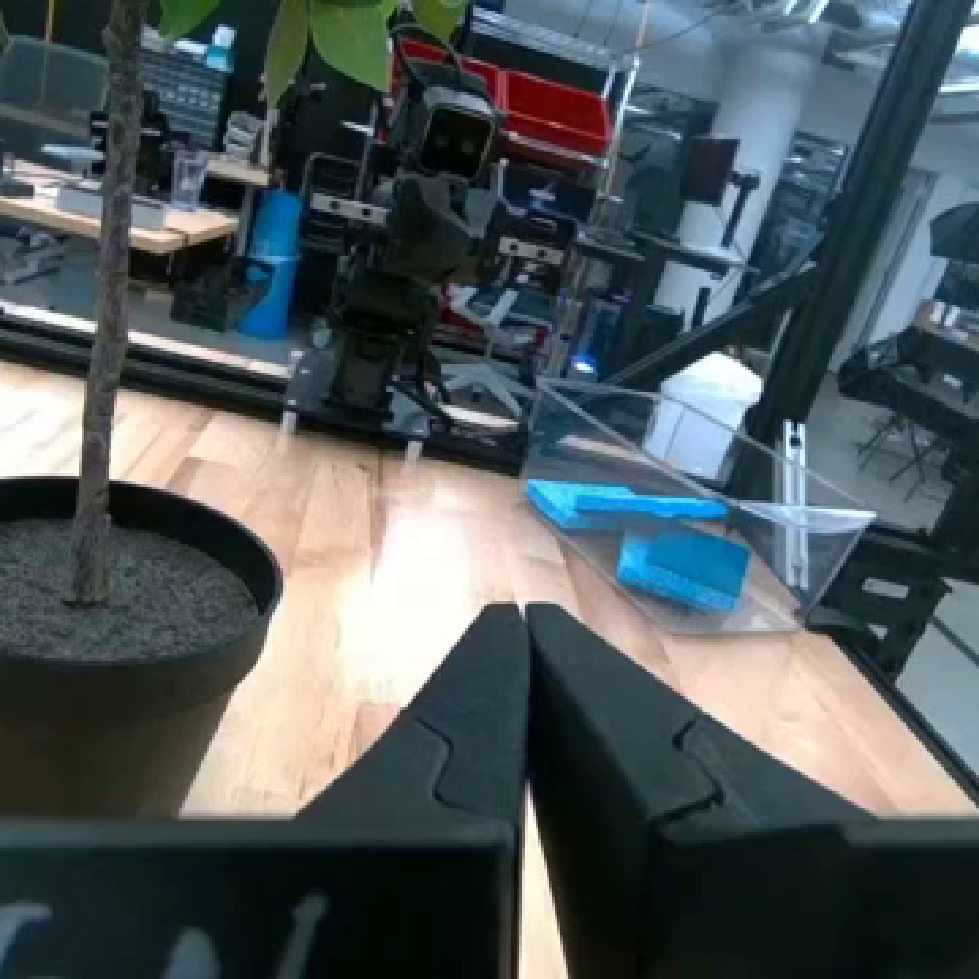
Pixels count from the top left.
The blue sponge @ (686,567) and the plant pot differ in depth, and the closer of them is the plant pot.
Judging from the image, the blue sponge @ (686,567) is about 0.08 metres long.
